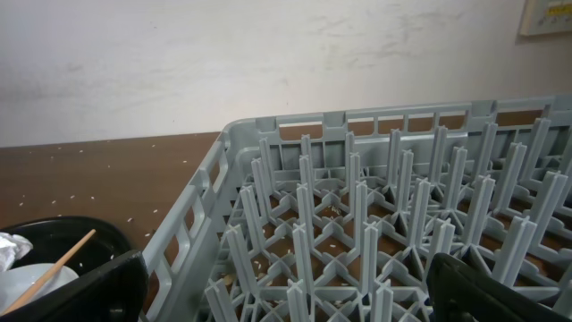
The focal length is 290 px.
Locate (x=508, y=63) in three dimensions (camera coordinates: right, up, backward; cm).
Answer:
(41.5, 17.9, -53.0)

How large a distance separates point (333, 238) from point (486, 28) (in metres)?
0.47

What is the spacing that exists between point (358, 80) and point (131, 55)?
467 mm

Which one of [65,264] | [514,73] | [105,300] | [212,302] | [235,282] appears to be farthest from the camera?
[514,73]

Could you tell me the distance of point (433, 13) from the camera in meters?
0.50

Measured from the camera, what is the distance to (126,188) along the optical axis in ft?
1.62

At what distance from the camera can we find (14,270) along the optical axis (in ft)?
1.03

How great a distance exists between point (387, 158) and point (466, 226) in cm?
12.4

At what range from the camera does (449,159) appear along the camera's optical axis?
402 millimetres

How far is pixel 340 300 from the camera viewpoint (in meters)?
0.26

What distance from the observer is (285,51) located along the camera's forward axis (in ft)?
1.84

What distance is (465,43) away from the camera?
0.52m

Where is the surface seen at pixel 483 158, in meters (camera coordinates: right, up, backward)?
(0.251, 0.002, -0.360)

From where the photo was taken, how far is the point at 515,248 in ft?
0.69

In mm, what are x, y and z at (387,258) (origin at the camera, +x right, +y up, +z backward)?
(100, -94, -277)

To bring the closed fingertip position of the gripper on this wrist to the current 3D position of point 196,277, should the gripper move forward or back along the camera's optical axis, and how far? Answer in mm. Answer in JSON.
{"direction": "forward", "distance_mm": 164}

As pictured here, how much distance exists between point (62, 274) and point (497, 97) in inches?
29.48

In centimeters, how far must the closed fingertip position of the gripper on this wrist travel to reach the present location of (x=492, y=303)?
5.6

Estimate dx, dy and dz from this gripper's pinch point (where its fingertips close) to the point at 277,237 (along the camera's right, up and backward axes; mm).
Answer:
(-7, -53, -236)

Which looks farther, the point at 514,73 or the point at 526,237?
the point at 514,73

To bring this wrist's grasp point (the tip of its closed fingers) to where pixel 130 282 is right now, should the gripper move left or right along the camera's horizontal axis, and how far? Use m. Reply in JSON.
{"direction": "left", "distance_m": 0.045}

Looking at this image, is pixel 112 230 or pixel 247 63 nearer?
pixel 112 230

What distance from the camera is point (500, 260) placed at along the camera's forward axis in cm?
22.8

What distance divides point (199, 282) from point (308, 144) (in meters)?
0.21

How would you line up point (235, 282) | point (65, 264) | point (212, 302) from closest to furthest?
point (212, 302), point (235, 282), point (65, 264)

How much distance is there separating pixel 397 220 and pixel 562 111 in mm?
249

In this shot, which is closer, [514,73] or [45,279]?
[45,279]
